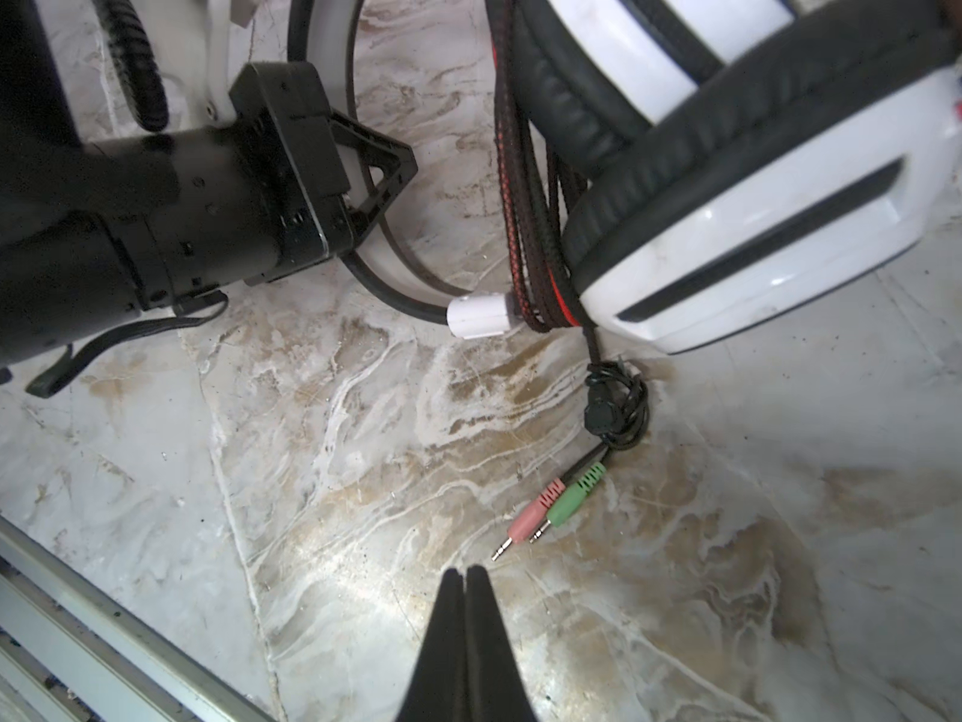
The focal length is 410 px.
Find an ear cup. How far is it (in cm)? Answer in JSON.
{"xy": [860, 49], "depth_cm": 6.9}
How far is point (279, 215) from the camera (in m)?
0.166
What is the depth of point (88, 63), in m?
0.371
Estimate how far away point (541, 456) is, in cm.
20.1
